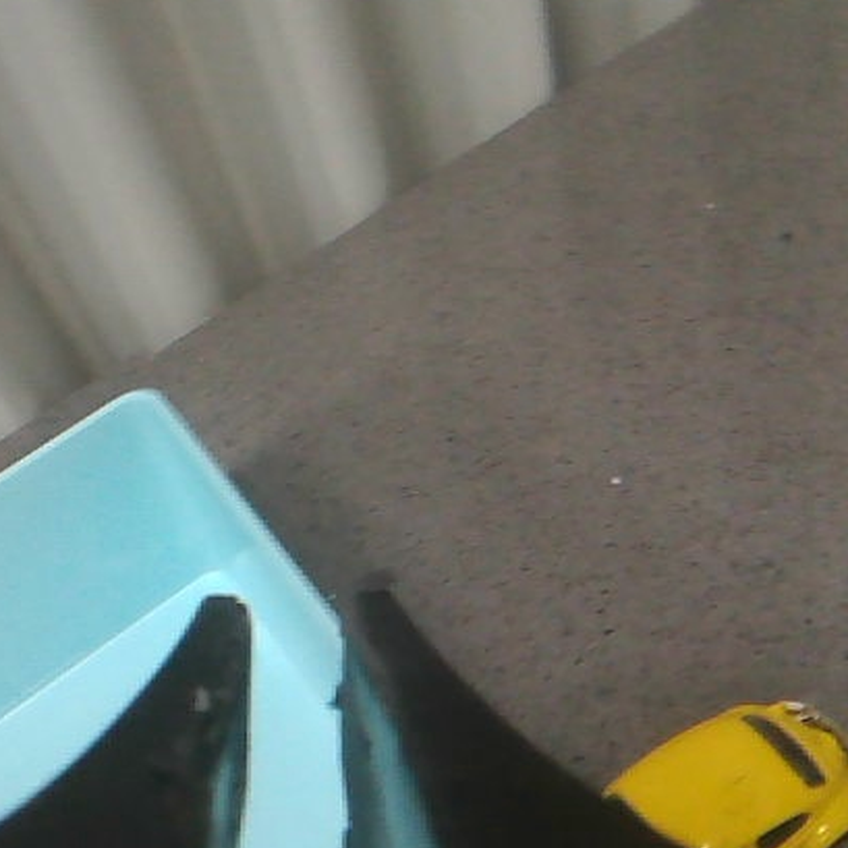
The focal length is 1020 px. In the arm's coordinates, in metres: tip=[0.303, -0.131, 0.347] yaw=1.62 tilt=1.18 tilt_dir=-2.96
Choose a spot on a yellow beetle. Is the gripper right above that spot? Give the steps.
Yellow beetle: pixel (764, 788)
Where the gripper would land: (284, 715)
Offset right in the image ≈ 0.082 m
Offset up in the image ≈ 0.073 m, ignoring height (the point only appears below the landing spot because of the viewpoint)
Image right, in the arm's axes = (cos(yaw), sin(yaw)) = (cos(1.62), sin(1.62)) = (-0.049, 0.999)
Image up, in the arm's axes = (-sin(yaw), cos(yaw)) = (-0.999, -0.049)
Move = offset right × image right + offset up × image up = 0.082 × (-0.049, 0.999) + 0.073 × (-0.999, -0.049) = (-0.077, 0.078) m
Goal = tip + move = (0.303, -0.131) + (-0.077, 0.078) = (0.226, -0.053) m
Distance to move = √((-0.077)² + 0.078²) = 0.110 m
Lined up (within 0.02 m)? 0.110 ≥ 0.02, so no
